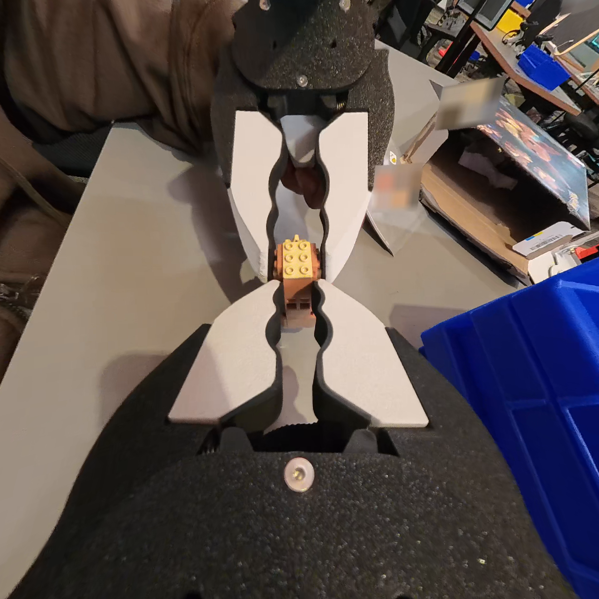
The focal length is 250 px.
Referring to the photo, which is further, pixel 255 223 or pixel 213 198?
pixel 213 198

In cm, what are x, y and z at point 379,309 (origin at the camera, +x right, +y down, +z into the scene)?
(8.2, 1.0, 25.9)

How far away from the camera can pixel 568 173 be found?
41.7 cm

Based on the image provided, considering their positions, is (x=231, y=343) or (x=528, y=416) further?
(x=528, y=416)

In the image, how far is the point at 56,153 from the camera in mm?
282

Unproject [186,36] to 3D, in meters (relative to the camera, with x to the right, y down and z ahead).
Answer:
(-0.086, -0.201, 0.192)

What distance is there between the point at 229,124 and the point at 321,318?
0.118 metres

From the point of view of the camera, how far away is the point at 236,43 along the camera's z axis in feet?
0.426

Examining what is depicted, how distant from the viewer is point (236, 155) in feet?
0.450

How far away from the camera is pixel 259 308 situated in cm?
10.4

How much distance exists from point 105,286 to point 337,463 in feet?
0.658

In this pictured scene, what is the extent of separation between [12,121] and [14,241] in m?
0.158

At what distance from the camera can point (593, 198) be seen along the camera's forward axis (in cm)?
332.1

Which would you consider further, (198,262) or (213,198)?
(213,198)

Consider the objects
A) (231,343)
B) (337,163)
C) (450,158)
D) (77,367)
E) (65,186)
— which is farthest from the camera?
(450,158)

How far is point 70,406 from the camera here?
0.147 metres

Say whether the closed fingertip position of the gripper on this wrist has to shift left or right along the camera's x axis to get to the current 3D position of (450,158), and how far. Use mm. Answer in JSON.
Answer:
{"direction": "right", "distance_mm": 281}

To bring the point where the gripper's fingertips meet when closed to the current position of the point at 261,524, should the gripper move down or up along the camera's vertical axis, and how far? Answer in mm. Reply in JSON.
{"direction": "down", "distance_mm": 47}

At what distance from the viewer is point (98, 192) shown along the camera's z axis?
20.9 cm

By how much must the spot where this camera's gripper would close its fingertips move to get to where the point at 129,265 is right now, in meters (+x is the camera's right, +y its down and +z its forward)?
(-0.130, -0.017, 0.048)

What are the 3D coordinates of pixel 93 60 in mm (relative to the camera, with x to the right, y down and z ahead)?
(-167, -194, 203)

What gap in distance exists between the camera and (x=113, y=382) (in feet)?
0.520

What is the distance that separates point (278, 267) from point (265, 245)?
0.014 metres

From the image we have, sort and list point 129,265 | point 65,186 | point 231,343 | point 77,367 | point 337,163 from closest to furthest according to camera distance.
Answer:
1. point 231,343
2. point 337,163
3. point 77,367
4. point 129,265
5. point 65,186

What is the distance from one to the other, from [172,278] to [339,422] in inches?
7.02

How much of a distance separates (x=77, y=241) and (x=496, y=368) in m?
0.308

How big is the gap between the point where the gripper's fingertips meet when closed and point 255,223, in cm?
4.1
